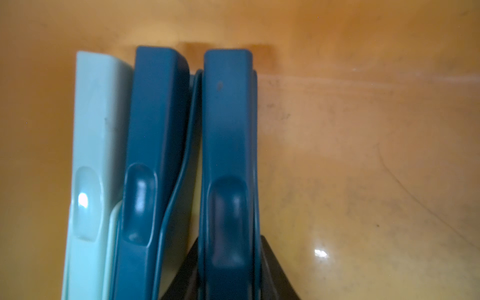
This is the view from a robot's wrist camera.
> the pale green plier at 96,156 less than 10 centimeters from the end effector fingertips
yes
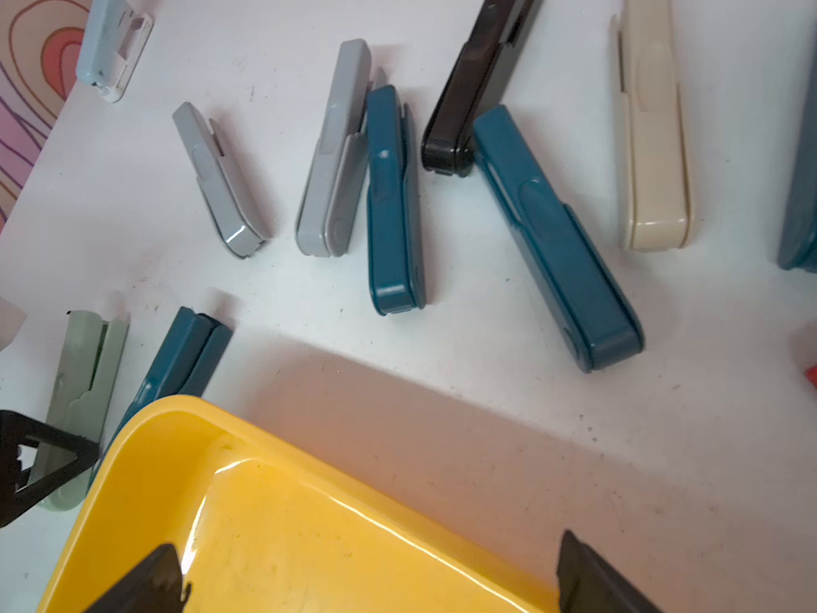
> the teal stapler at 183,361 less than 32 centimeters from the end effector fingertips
yes
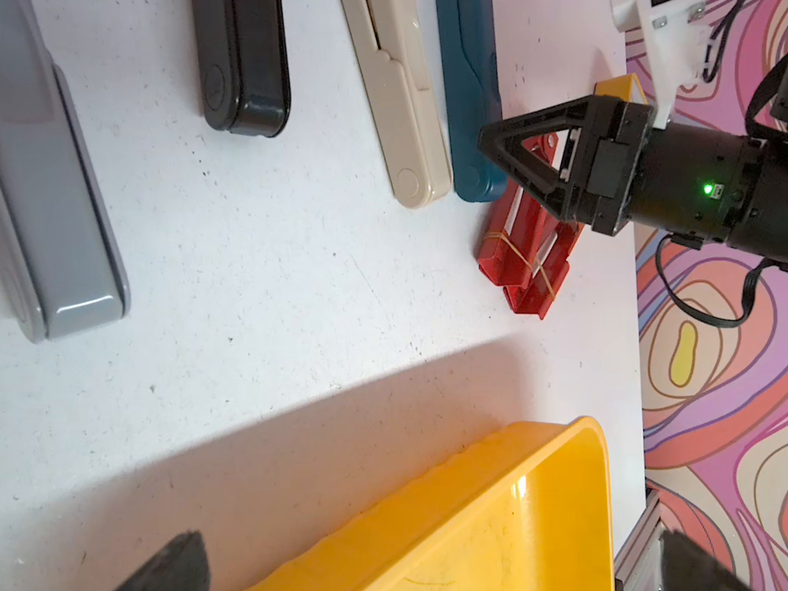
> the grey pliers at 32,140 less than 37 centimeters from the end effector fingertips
yes
